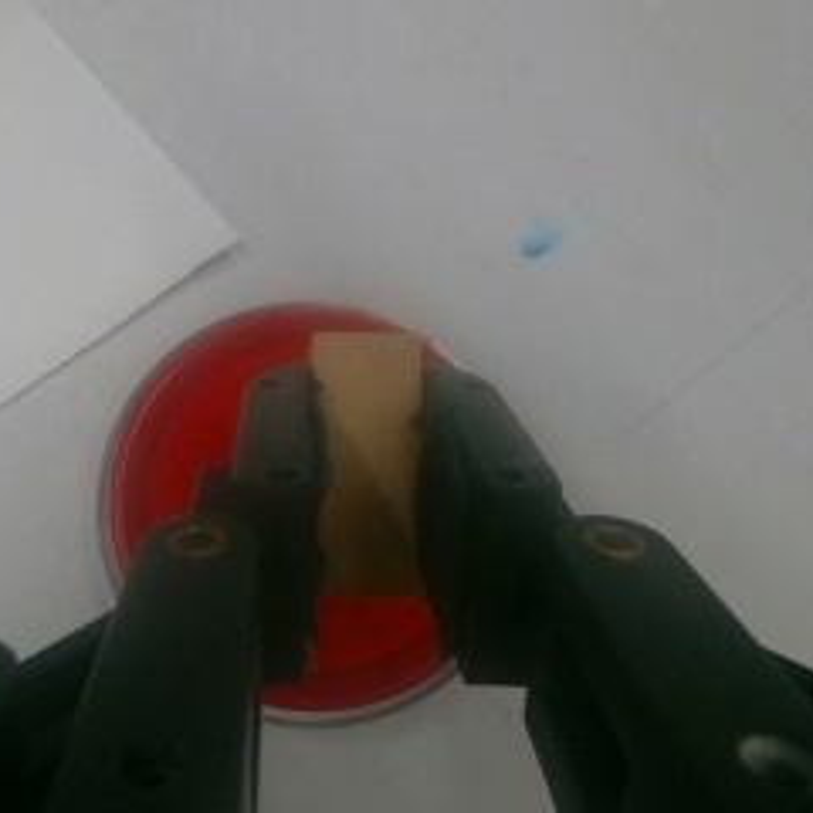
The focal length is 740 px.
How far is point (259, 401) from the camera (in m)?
0.093
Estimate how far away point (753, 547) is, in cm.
15.2
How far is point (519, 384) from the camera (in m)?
0.161
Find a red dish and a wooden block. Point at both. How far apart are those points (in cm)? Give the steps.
Red dish: pixel (171, 421), depth ≈ 13.9 cm
Wooden block: pixel (367, 459), depth ≈ 9.6 cm
Offset in the image plane ≈ 3.4 cm
Depth offset = 13.9 - 9.6 = 4.3 cm
Distance = sqrt(offset in the image plane^2 + depth offset^2) = sqrt(3.4^2 + 4.3^2) = 5.5 cm
